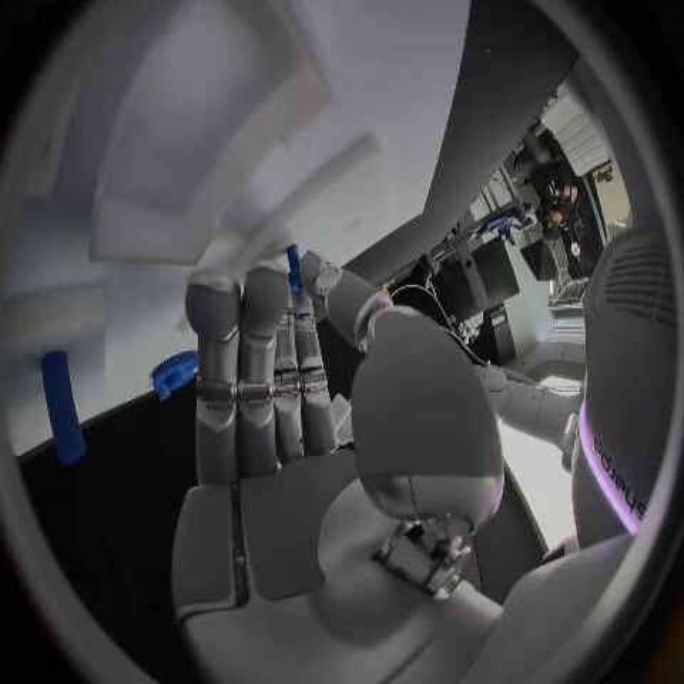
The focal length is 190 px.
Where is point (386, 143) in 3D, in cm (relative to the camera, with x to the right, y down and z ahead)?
(2.6, -8.2, 7.8)

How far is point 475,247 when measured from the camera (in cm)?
91.5

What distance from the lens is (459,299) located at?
1.042 meters

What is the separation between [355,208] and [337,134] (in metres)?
0.065

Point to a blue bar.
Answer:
[61,408]

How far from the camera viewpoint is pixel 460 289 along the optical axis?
1.006 meters

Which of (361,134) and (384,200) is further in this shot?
(384,200)

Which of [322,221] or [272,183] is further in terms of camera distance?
[322,221]

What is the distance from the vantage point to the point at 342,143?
68 millimetres

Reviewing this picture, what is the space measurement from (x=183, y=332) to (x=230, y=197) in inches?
4.87

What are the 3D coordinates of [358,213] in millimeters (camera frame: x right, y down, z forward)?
(17, -78, 133)

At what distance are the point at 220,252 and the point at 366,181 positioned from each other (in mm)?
92

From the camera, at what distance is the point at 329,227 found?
0.131 meters

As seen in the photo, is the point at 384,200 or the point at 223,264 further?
the point at 384,200

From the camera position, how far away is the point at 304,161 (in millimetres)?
69

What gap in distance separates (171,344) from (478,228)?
1241mm

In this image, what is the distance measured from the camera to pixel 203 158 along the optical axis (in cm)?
4.2

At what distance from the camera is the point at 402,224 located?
209 millimetres

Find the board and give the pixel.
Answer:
(214, 143)
